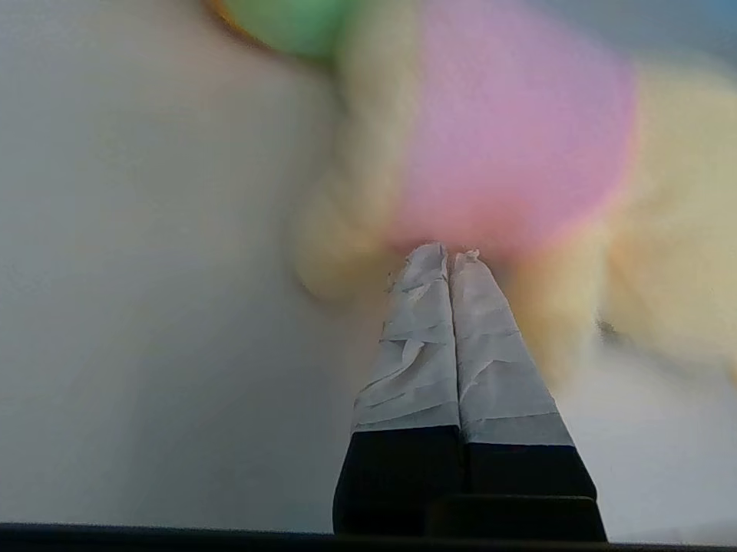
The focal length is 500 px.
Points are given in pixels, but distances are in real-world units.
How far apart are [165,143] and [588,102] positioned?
144 mm

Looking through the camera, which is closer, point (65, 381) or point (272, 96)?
point (65, 381)

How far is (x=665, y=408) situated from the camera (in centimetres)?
18.8

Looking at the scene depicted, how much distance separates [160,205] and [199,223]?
0.01 meters

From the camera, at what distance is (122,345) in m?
0.15

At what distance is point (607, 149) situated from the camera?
6.27 inches

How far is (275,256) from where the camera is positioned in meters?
0.17

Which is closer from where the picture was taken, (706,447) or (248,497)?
(248,497)

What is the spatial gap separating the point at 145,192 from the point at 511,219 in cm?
12.1

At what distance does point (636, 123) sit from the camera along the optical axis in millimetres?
161

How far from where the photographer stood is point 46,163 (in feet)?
0.54

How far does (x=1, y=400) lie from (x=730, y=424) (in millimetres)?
250

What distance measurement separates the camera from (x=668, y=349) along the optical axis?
0.588 feet

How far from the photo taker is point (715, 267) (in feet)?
0.54

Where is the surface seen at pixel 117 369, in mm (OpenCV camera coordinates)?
(-70, 26, 144)

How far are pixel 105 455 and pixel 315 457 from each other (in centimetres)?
5.5

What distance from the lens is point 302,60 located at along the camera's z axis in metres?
0.22

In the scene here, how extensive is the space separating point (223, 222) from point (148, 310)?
38 millimetres

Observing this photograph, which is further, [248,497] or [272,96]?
[272,96]

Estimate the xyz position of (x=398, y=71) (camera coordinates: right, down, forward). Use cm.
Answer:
(1.0, -6.4, 15.7)

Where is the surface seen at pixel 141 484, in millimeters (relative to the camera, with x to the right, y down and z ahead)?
(-59, 55, 133)
